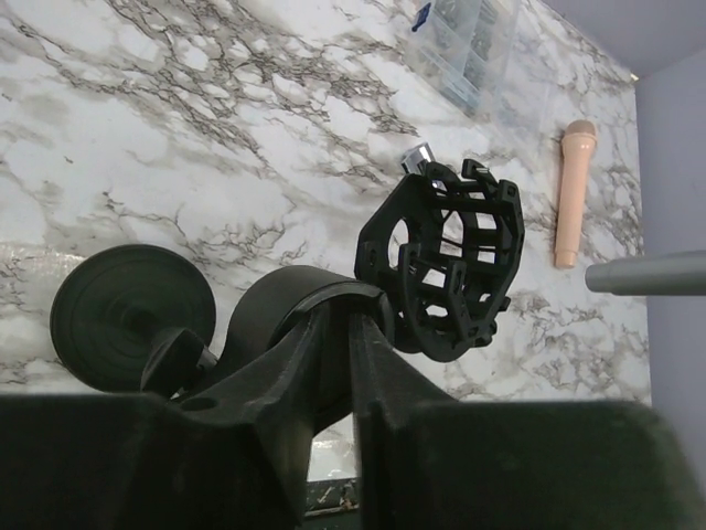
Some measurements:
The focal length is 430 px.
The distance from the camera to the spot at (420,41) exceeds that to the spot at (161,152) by 166 mm.
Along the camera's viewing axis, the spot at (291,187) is 413 mm out.
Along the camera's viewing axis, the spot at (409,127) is 506 mm out.
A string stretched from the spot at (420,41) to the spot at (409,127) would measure 110 mm.
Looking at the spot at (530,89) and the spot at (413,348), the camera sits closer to the spot at (413,348).
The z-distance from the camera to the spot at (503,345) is 551 mm.
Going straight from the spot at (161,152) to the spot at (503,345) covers 444 mm.
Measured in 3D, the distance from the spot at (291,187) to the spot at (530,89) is 449 mm.
